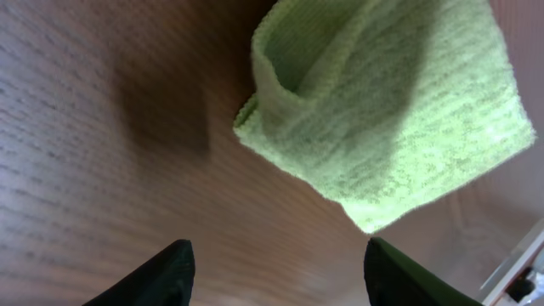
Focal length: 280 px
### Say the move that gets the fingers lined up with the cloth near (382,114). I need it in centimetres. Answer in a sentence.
Shift 4.7cm to the right and 3.6cm up.

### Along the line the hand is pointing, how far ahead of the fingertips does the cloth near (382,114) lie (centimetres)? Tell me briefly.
4.2cm more.

